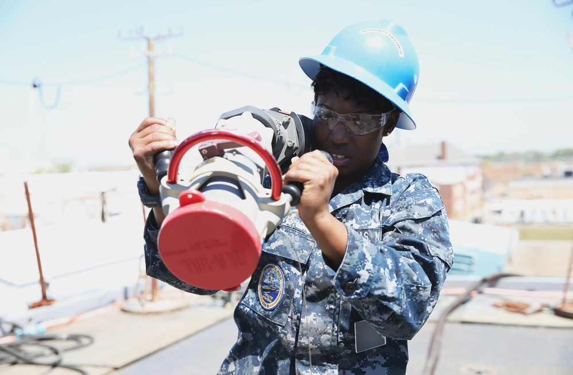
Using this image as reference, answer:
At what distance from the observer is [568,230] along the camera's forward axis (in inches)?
1314

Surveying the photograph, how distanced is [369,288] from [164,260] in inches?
19.1

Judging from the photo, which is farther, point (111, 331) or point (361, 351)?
point (111, 331)

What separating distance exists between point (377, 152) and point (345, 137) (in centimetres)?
18

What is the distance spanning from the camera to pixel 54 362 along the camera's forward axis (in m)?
6.16

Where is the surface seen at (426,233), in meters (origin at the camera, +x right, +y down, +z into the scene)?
(0.37, 0.12, 1.38)

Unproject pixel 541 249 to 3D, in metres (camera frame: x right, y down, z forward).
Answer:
(12.41, 2.99, 25.52)

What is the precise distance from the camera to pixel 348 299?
4.17 feet

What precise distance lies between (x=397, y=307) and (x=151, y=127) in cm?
78

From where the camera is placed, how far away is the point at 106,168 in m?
44.1

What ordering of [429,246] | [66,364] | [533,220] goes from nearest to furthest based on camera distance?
[429,246] → [66,364] → [533,220]

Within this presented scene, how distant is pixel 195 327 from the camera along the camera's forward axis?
7699 millimetres

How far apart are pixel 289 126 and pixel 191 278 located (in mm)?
606

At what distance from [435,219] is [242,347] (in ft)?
2.28

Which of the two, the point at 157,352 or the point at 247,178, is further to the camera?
the point at 157,352

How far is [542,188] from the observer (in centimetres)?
5547

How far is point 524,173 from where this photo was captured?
79.6 m

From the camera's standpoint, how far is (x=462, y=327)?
7438 mm

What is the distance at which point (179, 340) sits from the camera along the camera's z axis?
7.11 m

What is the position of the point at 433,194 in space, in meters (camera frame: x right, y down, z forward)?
(0.42, 0.02, 1.49)

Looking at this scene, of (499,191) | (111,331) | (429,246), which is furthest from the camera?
(499,191)

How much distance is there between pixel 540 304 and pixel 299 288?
8190mm

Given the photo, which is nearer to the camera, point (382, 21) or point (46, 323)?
point (382, 21)
